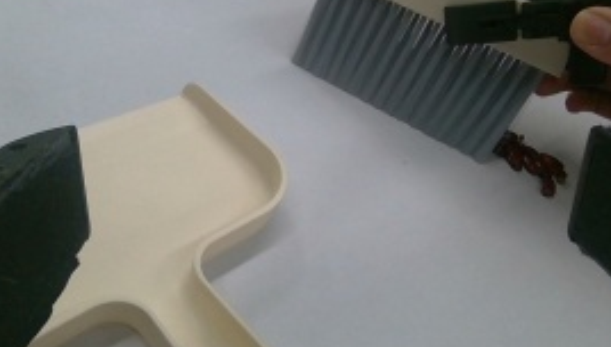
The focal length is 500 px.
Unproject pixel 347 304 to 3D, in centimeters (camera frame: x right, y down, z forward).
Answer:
(1.8, 5.6, 21.8)

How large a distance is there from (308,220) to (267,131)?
0.223ft

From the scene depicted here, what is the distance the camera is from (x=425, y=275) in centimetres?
24.1

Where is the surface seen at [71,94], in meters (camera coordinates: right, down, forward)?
(-0.131, -0.044, 0.267)

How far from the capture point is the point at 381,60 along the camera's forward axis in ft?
1.061

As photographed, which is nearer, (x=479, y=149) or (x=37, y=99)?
(x=37, y=99)

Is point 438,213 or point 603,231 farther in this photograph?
point 438,213

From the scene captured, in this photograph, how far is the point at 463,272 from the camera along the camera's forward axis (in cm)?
24.9

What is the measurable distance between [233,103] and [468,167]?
150 mm

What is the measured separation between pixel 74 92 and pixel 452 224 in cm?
22.0

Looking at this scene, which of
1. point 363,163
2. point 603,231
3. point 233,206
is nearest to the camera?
point 603,231

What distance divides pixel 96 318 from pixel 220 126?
4.74 inches

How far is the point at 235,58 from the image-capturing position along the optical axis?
33.7 cm

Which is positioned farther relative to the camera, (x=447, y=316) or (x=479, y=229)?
(x=479, y=229)

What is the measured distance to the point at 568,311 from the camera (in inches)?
9.76

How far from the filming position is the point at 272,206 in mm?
222

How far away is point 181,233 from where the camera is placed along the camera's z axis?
0.717ft

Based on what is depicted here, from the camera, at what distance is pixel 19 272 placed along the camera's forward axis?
68 millimetres

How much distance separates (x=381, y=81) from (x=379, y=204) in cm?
9.9

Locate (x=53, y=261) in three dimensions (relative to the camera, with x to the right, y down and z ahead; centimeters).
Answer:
(-4.0, 1.4, 7.6)

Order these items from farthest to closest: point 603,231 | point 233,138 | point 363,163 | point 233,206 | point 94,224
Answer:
point 363,163
point 233,138
point 233,206
point 94,224
point 603,231

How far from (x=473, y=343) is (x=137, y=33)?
27.3cm

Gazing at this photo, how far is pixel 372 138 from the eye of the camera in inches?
12.18
